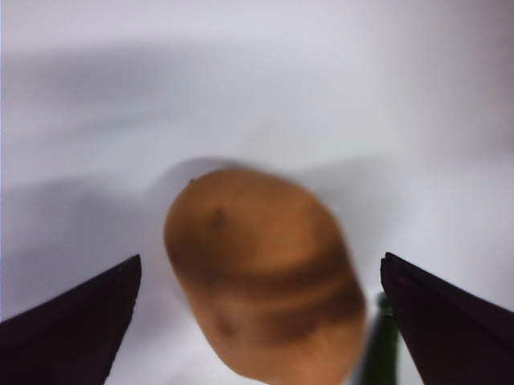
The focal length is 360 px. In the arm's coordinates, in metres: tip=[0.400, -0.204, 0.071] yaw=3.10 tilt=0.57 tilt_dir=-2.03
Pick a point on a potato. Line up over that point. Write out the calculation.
Potato: at (265, 277)
Going straight down, the gripper lands at: (262, 266)
Gap right in the picture: about -0.002 m
Gap up in the picture: about -0.003 m
Picture right, in the arm's axes = (cos(yaw), sin(yaw)) = (cos(3.10), sin(3.10)) = (-0.999, 0.042)
Picture up, in the arm's axes = (-sin(yaw), cos(yaw)) = (-0.042, -0.999)
Move = gap right * picture right + gap up * picture up = -0.002 * (-0.999, 0.042) + (-0.003) * (-0.042, -0.999) = (0.002, 0.003) m
New position = tip + move = (0.400, -0.204) + (0.002, 0.003) = (0.402, -0.201) m
Distance to move = sqrt(0.002^2 + 0.003^2) = 0.004 m
Lined up already (within 0.02 m)? 0.004 < 0.02, so yes
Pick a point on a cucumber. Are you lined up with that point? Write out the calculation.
Cucumber: at (381, 345)
Going straight down, the gripper lands at: (262, 266)
Gap right in the picture: about 0.024 m
Gap up in the picture: about -0.020 m
Picture right, in the arm's axes = (cos(yaw), sin(yaw)) = (cos(3.10), sin(3.10)) = (-0.999, 0.042)
Picture up, in the arm's axes = (-sin(yaw), cos(yaw)) = (-0.042, -0.999)
Move = gap right * picture right + gap up * picture up = 0.024 * (-0.999, 0.042) + (-0.020) * (-0.042, -0.999) = (-0.023, 0.021) m
New position = tip + move = (0.400, -0.204) + (-0.023, 0.021) = (0.377, -0.183) m
Distance to move = sqrt((-0.023)^2 + 0.021^2) = 0.031 m
Lined up (within 0.02 m)? 0.031 >= 0.02, so no
